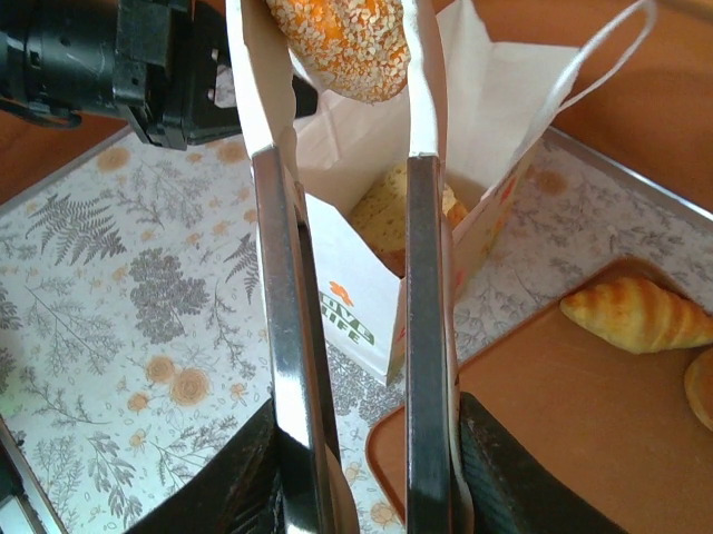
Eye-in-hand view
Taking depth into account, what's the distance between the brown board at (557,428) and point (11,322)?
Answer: ~61.2 cm
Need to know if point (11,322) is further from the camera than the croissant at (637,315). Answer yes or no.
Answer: yes
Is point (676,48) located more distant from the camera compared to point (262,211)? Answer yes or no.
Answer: yes
